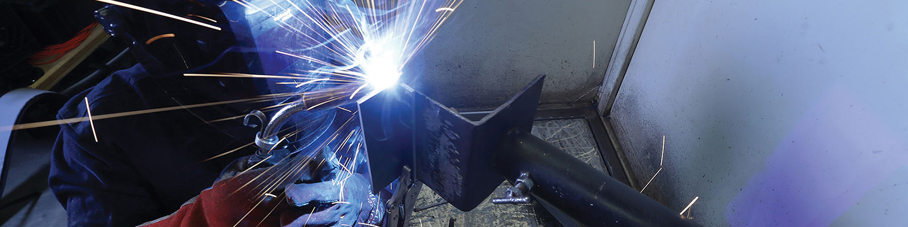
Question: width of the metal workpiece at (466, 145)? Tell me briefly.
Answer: Just about 190 mm.

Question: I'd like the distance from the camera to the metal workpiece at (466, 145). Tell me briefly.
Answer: About 567 mm from the camera.

